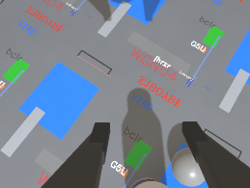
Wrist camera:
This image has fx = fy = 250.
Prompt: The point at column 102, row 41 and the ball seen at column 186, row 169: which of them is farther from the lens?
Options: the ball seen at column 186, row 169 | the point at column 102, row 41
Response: the point at column 102, row 41

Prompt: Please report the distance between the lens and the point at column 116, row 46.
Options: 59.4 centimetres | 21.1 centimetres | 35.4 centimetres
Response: 35.4 centimetres

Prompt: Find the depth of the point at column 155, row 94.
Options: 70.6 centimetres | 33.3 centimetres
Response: 33.3 centimetres

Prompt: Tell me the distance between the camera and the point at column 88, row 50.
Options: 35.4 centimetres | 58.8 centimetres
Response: 35.4 centimetres

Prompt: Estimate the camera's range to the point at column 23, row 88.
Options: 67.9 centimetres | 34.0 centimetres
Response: 34.0 centimetres

